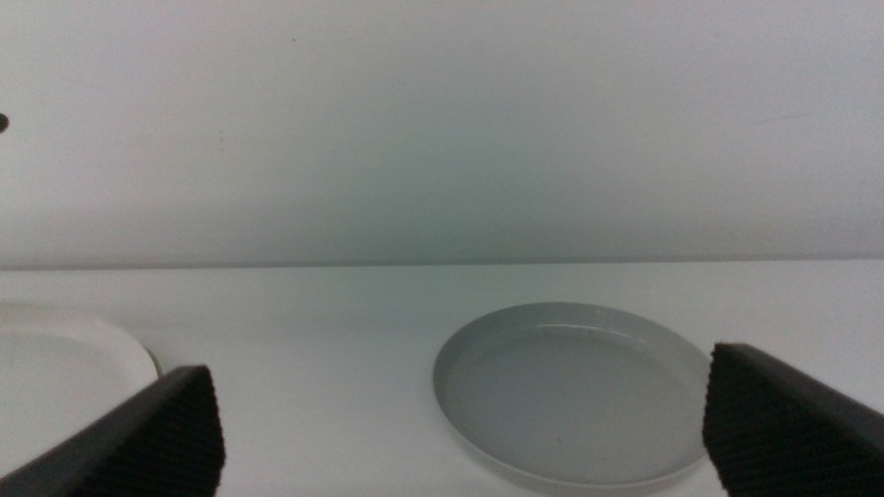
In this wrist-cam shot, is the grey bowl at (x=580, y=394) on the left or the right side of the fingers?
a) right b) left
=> a
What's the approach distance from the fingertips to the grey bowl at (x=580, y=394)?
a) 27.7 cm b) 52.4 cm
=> a
